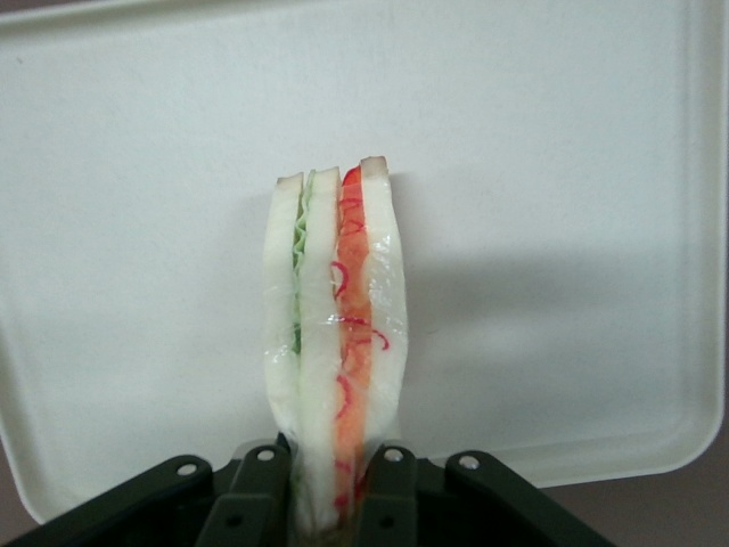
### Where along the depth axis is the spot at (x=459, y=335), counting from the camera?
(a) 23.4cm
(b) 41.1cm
a

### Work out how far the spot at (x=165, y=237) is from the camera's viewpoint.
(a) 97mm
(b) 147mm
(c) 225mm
c

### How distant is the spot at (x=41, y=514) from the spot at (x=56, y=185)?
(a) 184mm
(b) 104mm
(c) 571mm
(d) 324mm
a

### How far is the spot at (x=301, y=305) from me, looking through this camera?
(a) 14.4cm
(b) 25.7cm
a

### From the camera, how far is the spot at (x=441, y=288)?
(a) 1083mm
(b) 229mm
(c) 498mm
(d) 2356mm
b

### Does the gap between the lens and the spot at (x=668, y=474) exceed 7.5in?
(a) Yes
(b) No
a

